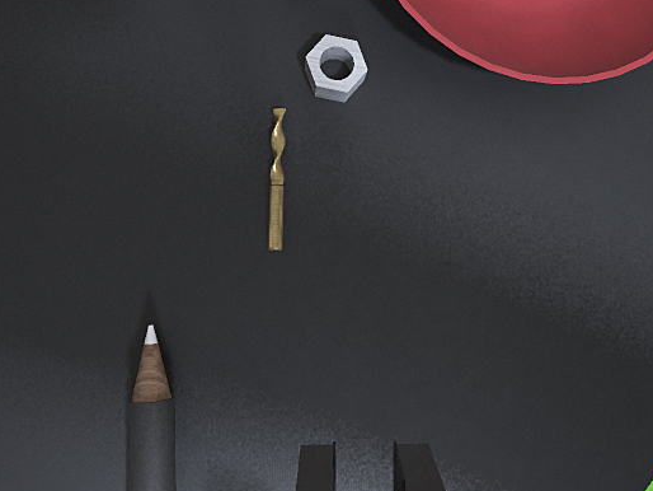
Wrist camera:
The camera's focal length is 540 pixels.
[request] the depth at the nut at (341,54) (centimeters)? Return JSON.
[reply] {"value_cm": 25.9}
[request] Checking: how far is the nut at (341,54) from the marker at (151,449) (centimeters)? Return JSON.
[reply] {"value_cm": 19.5}
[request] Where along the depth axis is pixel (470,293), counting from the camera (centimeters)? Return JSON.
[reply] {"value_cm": 26.1}
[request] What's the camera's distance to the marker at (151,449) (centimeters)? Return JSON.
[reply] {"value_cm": 22.6}
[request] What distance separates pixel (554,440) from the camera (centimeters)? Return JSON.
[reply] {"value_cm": 25.8}
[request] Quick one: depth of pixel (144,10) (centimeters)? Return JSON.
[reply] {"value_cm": 26.1}
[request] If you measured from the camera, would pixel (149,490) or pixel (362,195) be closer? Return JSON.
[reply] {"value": "pixel (149,490)"}
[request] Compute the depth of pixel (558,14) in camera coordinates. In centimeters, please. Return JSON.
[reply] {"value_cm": 27.3}
